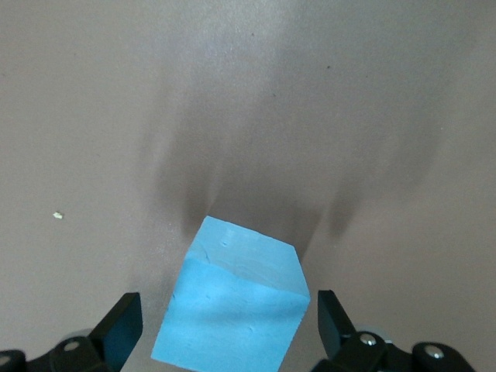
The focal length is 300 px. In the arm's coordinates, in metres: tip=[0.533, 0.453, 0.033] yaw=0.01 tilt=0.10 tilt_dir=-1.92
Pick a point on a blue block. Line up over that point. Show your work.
Blue block: pixel (240, 283)
Where the gripper would land: (230, 296)
Error right in the image: about 0.008 m
Error up in the image: about 0.026 m
Image right, in the arm's axes = (cos(yaw), sin(yaw)) = (cos(0.01), sin(0.01)) = (1.000, 0.010)
Image up, in the arm's axes = (-sin(yaw), cos(yaw)) = (-0.010, 1.000)
Move = error right * image right + error up * image up = 0.008 * (1.000, 0.010) + 0.026 * (-0.010, 1.000) = (0.008, 0.026) m
Target = tip + move = (0.533, 0.453) + (0.008, 0.026) = (0.541, 0.479) m
Length of the move = sqrt(0.008^2 + 0.026^2) = 0.027 m
Lined up before moving (within 0.02 m)? 0.027 >= 0.02, so no
